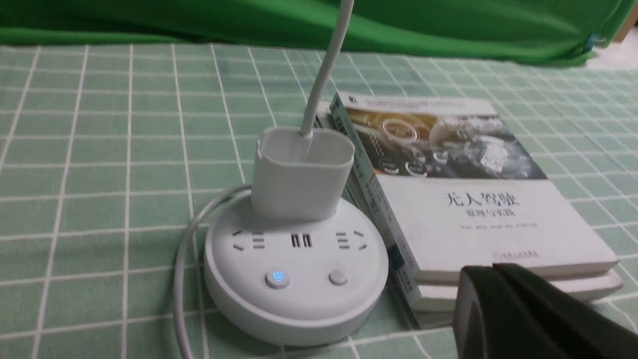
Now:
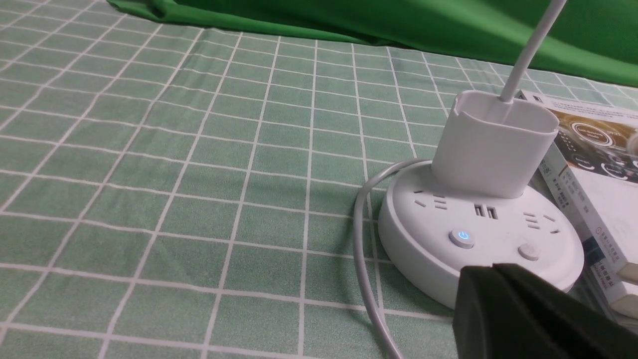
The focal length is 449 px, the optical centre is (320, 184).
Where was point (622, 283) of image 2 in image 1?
[418, 287]
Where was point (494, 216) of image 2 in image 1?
[309, 244]
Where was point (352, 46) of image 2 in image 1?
[172, 48]
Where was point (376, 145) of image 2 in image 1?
[201, 171]
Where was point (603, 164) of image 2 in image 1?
[407, 164]
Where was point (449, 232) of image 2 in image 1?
[265, 275]
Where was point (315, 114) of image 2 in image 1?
[132, 144]
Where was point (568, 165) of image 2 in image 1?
[375, 173]
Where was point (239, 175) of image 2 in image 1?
[43, 242]
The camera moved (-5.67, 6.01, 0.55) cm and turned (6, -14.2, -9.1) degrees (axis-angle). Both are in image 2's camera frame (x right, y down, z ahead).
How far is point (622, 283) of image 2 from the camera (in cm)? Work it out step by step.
Match in image 1: (418, 287)
Lens distortion: small
Corrected for the turn = (418, 287) rotated by (-6, 14.2, 9.1) degrees = (525, 375)
Parallax in x = 525 − 622 = -97 px
Pixels from centre = 525 − 320 = 205 px
Depth = (focal length × move right − pixels from centre × move ahead) / parallax = (449 × (-5.67) − 205 × 0.55) / (-97) = (-2545.83 − 112.75) / (-97) = -2658.58 / (-97) = 27.4 cm
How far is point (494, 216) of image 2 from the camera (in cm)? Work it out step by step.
Match in image 1: (309, 244)
Lens distortion: small
Corrected for the turn = (309, 244) rotated by (-6, 14.2, 9.1) degrees = (409, 301)
Parallax in x = 409 − 494 = -85 px
Pixels from centre = 409 − 320 = 89 px
Depth = (focal length × move right − pixels from centre × move ahead) / parallax = (449 × (-5.67) − 89 × 0.55) / (-85) = (-2545.83 − 48.95) / (-85) = -2594.78 / (-85) = 30.5 cm
